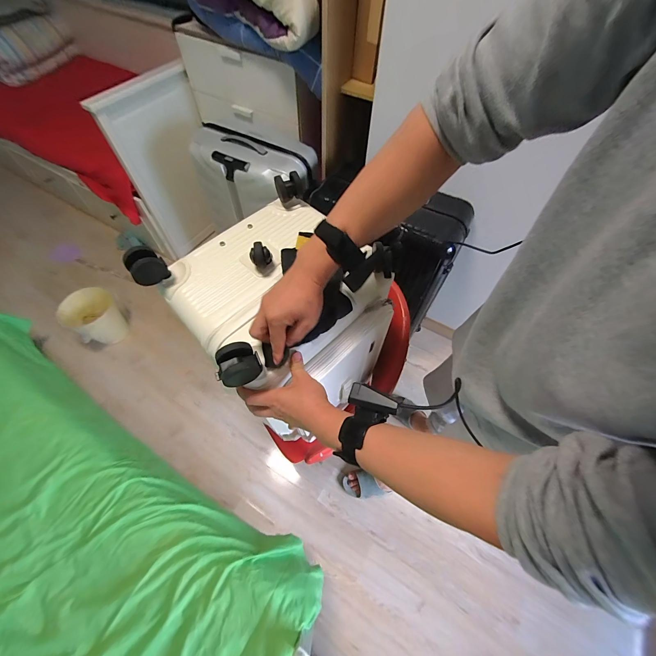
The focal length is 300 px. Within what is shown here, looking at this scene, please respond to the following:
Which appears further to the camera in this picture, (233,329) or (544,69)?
(233,329)

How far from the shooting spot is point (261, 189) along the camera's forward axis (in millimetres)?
1154

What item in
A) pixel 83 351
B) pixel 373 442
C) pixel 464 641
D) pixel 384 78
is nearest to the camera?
pixel 373 442

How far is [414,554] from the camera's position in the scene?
1.145 meters

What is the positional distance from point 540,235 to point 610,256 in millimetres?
88

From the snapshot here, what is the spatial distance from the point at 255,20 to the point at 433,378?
1.241 metres

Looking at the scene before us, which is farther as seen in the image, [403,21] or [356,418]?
[403,21]

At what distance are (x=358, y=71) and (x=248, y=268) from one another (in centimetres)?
91.9

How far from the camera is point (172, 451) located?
1.307 metres

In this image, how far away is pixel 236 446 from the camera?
1300 millimetres

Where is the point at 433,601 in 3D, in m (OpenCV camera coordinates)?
(0.383, 0.994, 1.085)

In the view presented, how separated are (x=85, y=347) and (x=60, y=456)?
2.943ft

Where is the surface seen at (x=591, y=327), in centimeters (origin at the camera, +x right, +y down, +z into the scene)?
(21.5, -0.1, 24.3)

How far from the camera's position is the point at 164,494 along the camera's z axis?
0.894 m

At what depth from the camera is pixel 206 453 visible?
50.08 inches

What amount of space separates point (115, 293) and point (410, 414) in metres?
1.828

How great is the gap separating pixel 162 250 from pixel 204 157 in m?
0.876

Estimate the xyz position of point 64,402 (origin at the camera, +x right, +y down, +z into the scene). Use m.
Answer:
(-1.047, 0.295, 1.188)

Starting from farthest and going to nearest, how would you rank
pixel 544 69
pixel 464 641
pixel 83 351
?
pixel 83 351
pixel 464 641
pixel 544 69

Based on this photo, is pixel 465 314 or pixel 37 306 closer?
pixel 465 314

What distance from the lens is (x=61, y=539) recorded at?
2.664 feet

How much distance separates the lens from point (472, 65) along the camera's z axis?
0.907 ft

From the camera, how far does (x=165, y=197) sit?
1.666m
